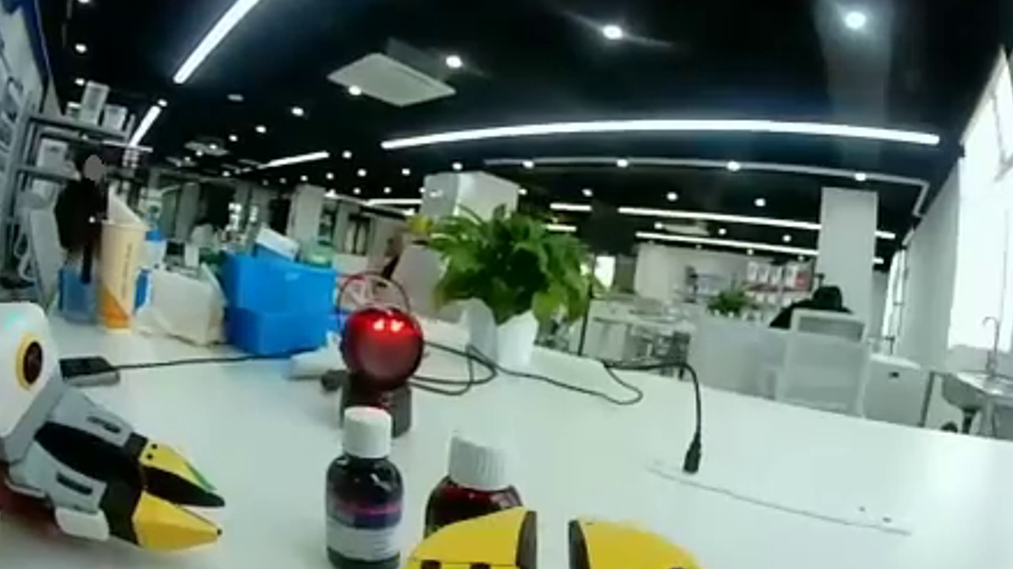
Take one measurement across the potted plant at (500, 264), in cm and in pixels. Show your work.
True size ≈ 27.4 cm
Edges: (458, 216), (548, 319)
Size in pixels = √((548 - 458)² + (319 - 216)²) = 137 px
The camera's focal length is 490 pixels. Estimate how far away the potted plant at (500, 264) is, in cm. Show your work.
Depth = focal length · true size / size in pixels = 490 · 27.4 / 137 = 98.0 cm
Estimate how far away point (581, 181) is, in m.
5.135
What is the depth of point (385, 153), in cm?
500.0
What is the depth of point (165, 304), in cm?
58.9
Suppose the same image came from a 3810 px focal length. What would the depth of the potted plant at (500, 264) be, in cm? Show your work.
Depth = focal length · true size / size in pixels = 3810 · 27.4 / 137 = 762.0 cm
